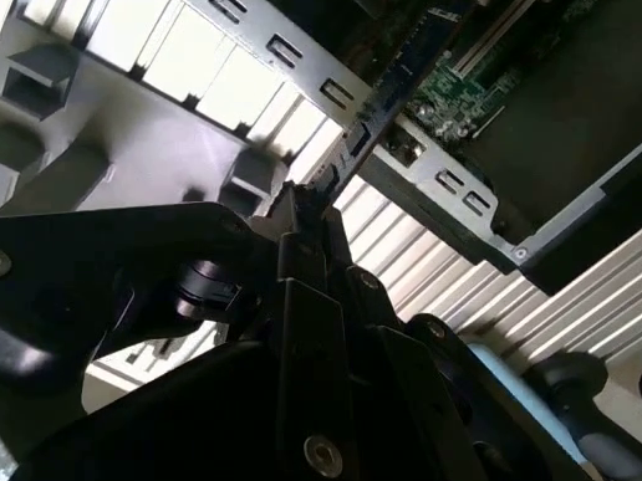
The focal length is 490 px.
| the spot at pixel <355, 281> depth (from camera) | 0.123 metres |
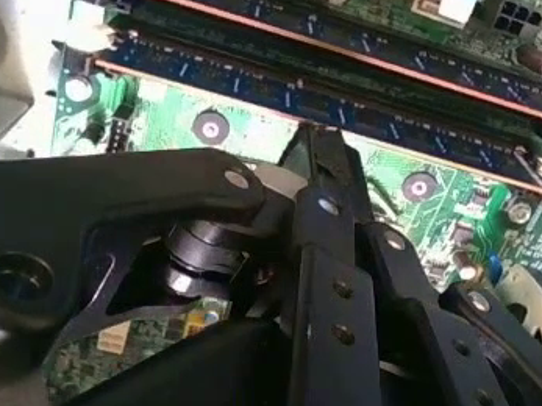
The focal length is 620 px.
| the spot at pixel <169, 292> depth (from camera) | 0.107 metres |
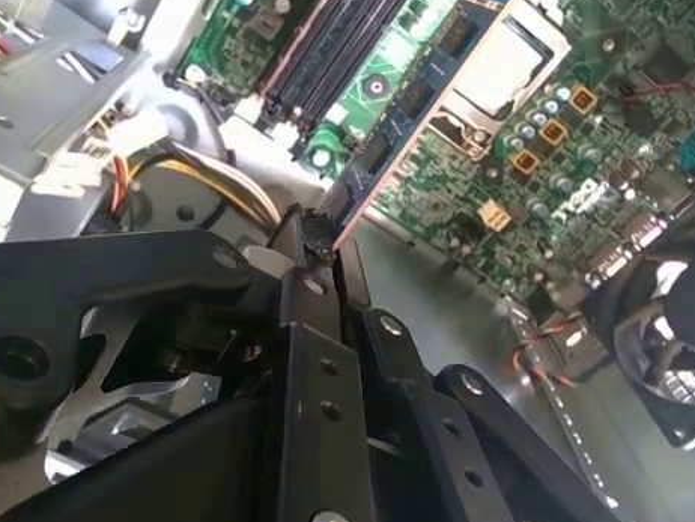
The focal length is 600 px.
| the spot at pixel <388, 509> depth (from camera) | 0.079 metres |
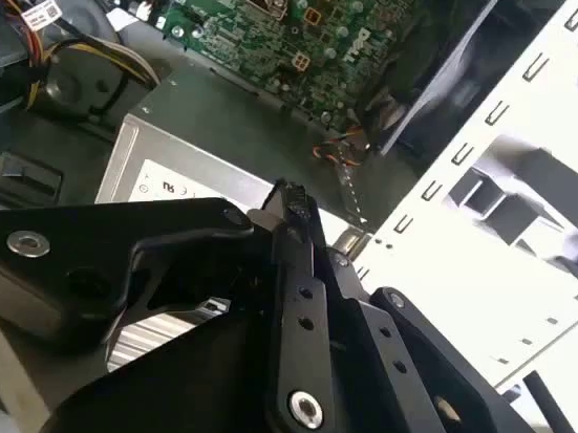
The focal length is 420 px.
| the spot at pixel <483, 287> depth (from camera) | 0.459 metres |
